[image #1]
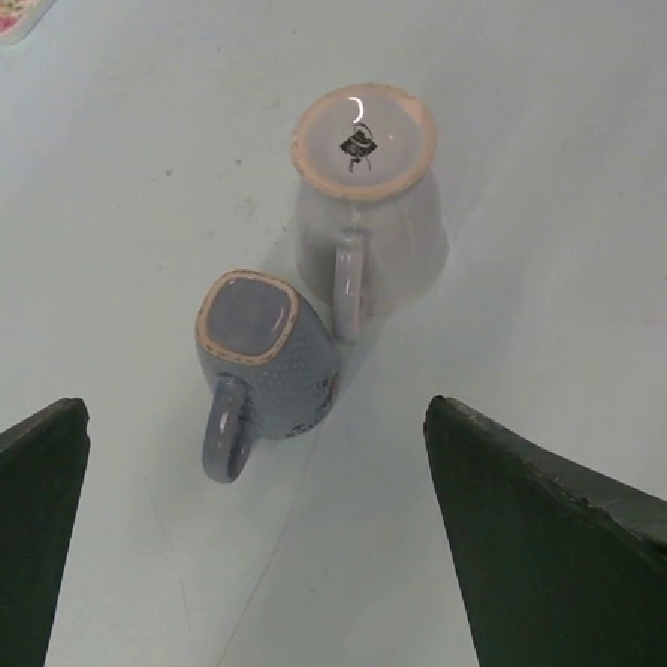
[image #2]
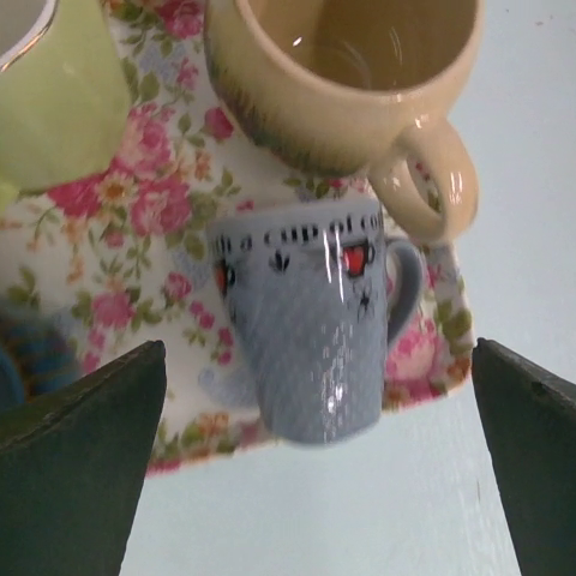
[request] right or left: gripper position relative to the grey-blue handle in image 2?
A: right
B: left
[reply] B
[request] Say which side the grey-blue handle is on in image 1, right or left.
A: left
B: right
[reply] A
